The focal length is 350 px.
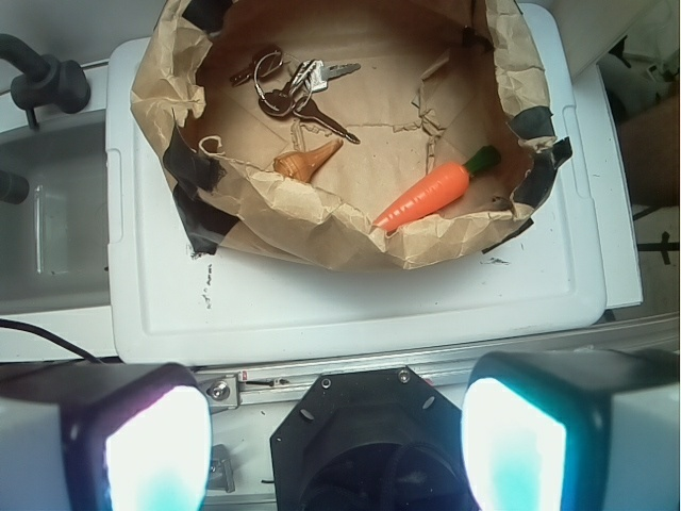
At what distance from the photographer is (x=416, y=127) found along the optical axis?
0.297 metres

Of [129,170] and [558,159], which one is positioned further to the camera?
[129,170]

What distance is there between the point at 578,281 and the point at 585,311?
1.01 inches

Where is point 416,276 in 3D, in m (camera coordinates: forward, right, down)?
(0.288, 0.076, 0.013)

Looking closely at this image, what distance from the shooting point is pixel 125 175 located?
0.297 meters

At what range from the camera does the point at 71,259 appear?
0.972 feet

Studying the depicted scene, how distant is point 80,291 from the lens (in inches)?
11.56

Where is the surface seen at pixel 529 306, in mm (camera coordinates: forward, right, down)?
(284, 170, 38)

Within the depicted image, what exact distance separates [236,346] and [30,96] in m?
0.279

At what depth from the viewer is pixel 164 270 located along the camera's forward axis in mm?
291

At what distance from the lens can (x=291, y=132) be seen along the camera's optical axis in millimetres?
297

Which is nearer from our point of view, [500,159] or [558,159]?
[558,159]

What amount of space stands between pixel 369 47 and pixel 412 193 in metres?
0.142

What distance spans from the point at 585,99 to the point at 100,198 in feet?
1.464

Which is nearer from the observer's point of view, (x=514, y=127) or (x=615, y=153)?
(x=514, y=127)

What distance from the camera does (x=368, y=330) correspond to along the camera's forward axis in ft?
0.934

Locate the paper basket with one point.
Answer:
(320, 228)

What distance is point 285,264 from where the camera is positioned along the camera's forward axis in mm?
290
